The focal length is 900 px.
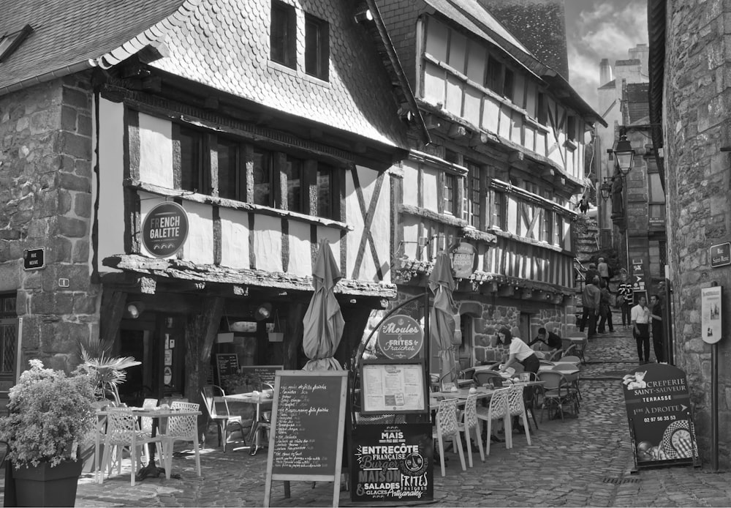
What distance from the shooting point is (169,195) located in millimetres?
10656

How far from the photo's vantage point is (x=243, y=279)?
1159cm

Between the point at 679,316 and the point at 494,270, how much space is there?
26.7ft

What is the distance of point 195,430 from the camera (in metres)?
9.57

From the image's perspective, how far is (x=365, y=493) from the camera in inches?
301

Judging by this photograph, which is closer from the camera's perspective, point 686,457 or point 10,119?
point 686,457

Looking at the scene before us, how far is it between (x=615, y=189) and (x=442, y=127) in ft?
59.8

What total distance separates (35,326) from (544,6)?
19.5m

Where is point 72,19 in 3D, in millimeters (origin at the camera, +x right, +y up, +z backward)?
(-3944, 3156, -12188)

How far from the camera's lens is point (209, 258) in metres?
11.2

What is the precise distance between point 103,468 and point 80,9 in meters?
6.52

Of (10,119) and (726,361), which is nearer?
(726,361)

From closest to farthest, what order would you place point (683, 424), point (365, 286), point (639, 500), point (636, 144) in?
point (639, 500), point (683, 424), point (365, 286), point (636, 144)

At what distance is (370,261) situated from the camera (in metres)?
14.3

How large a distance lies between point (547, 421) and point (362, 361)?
20.1 feet

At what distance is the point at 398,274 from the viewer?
15.2m

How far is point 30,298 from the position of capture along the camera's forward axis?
1040 cm

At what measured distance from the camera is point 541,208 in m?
20.7

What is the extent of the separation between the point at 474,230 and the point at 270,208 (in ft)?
19.7

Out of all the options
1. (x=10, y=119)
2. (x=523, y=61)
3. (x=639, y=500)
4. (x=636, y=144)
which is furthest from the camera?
(x=636, y=144)

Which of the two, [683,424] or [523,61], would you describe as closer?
[683,424]

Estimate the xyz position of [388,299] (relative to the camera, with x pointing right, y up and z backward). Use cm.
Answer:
(37, -74, -1461)

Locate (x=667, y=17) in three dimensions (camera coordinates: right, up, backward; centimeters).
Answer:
(351, 274, -1050)
